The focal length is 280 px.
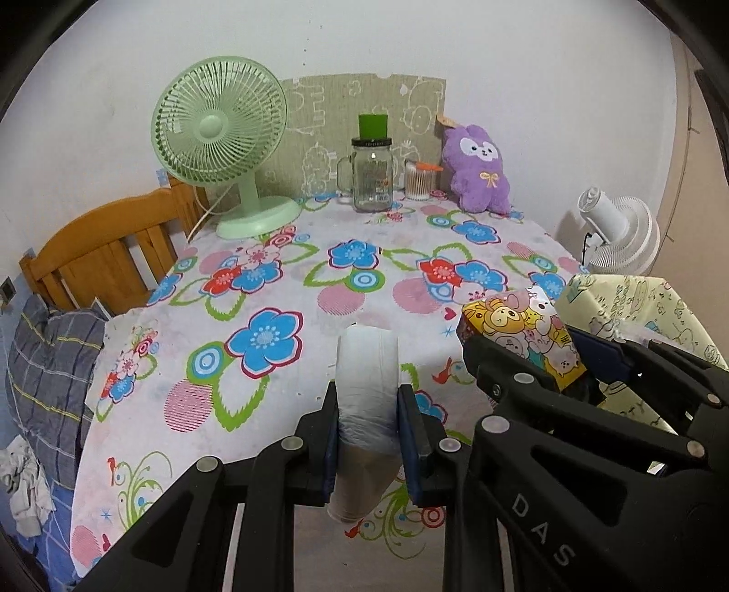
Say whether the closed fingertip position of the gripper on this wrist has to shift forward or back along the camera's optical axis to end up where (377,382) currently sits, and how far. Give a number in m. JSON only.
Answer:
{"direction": "back", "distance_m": 0.022}

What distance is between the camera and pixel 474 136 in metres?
0.48

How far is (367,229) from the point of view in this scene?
1.458ft

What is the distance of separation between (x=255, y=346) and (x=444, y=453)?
0.772ft

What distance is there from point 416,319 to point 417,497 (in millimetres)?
232

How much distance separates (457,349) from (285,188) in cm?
52.7

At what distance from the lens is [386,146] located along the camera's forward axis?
1.389ft

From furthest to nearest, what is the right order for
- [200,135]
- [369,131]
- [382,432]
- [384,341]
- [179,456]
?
1. [369,131]
2. [200,135]
3. [179,456]
4. [384,341]
5. [382,432]

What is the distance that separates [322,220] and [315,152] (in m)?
0.19

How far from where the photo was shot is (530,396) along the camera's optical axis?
2.62 inches

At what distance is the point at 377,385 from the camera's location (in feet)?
0.35

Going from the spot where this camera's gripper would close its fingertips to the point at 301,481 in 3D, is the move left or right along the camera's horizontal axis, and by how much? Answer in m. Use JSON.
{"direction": "left", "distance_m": 0.018}

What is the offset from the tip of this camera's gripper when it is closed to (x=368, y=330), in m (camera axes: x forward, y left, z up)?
(0.000, -0.001, 0.029)

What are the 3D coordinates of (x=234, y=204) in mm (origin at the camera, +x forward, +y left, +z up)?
(562, 309, 267)

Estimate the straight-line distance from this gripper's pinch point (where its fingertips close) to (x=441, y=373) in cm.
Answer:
12.5

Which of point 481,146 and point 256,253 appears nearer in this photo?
point 256,253

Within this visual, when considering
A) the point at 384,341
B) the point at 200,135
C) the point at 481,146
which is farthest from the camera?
the point at 481,146

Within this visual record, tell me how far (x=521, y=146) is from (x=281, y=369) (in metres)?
0.74

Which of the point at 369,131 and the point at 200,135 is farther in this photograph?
the point at 369,131

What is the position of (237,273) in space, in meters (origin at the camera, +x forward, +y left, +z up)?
(0.364, 0.184, 0.064)

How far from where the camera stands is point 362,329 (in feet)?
0.43

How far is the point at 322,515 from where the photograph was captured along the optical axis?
15.2 cm

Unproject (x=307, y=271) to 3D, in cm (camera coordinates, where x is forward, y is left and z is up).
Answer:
(35.8, 7.8, 6.2)

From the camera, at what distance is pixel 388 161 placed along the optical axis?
441 mm

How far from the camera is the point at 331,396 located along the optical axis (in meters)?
0.10

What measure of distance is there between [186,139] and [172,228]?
371 mm

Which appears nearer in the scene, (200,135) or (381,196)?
(200,135)
